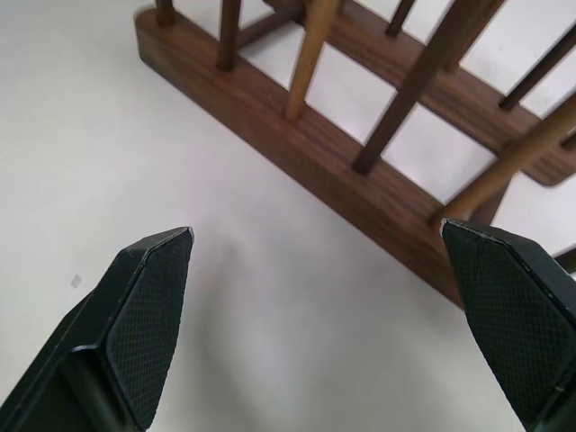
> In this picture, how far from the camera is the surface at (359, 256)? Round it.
6 inches
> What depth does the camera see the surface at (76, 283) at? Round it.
5 inches
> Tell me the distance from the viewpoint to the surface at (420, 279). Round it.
6 inches
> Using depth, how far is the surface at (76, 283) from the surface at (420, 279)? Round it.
5 inches
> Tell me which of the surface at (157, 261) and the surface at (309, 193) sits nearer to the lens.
The surface at (157, 261)
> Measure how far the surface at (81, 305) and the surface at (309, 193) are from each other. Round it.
4 inches
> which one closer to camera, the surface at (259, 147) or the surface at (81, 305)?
The surface at (81, 305)
